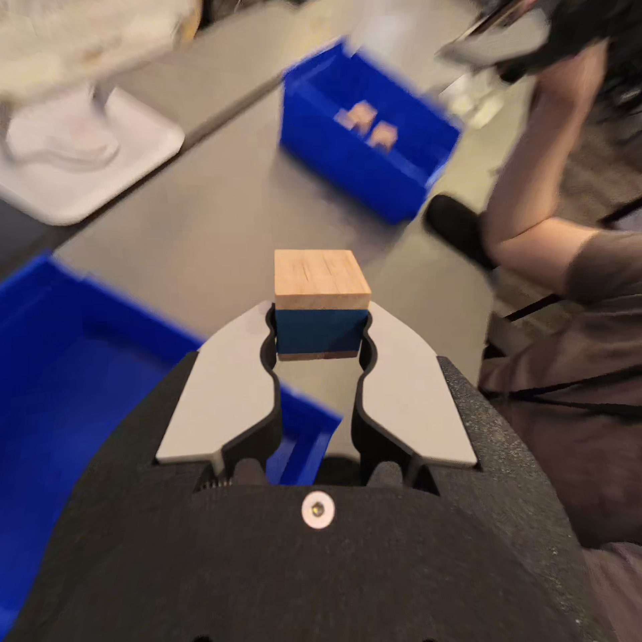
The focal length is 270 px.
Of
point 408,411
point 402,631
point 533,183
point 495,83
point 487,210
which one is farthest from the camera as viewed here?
point 495,83

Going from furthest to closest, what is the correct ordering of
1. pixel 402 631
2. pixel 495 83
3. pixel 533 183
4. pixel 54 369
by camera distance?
pixel 495 83 > pixel 533 183 > pixel 54 369 > pixel 402 631

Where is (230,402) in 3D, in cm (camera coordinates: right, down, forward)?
(-2.5, 2.2, 7.5)

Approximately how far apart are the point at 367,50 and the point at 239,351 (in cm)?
106.5

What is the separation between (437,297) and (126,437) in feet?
1.581

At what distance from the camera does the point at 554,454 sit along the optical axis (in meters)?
0.340

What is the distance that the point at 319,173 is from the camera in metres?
0.493

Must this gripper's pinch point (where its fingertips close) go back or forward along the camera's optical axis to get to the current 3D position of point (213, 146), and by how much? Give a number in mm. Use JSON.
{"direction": "forward", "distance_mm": 295}

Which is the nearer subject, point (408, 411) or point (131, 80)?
point (408, 411)

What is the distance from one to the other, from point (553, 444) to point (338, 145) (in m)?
0.527

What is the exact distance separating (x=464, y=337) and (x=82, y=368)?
52.0 cm

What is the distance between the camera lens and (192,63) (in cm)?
49.5

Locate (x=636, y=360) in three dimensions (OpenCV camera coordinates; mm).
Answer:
(383, 49, 327)

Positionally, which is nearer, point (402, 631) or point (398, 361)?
point (402, 631)

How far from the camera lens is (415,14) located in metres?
0.990

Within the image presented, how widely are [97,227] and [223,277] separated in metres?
0.160

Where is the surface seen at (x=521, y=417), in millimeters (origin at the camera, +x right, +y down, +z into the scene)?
(297, 142, 398)

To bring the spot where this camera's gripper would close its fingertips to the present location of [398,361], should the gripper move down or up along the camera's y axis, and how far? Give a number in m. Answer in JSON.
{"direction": "down", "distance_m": 0.022}

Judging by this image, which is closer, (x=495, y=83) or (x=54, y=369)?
(x=54, y=369)

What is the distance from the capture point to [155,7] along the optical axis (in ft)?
0.920

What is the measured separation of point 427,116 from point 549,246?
0.327m

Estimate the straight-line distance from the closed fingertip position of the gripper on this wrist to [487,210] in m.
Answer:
0.508

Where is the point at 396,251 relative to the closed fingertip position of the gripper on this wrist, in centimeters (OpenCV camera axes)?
(13.6, -11.6, 33.6)

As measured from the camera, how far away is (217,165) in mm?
428

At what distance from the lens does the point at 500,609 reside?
39 millimetres

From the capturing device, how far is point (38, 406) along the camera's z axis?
25.5cm

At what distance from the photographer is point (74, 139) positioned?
355mm
